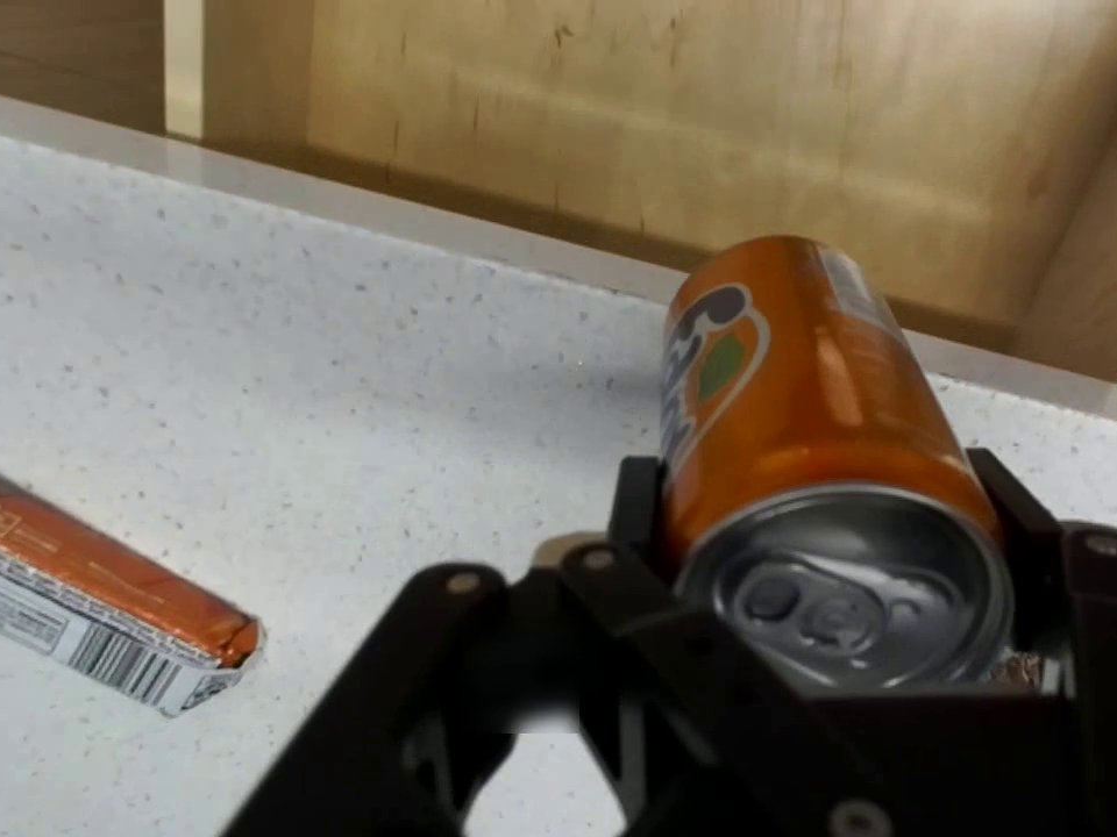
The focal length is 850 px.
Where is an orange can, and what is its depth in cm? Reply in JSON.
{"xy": [830, 521], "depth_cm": 12.7}
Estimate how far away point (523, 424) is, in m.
0.268
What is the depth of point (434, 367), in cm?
26.1
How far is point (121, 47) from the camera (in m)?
0.450
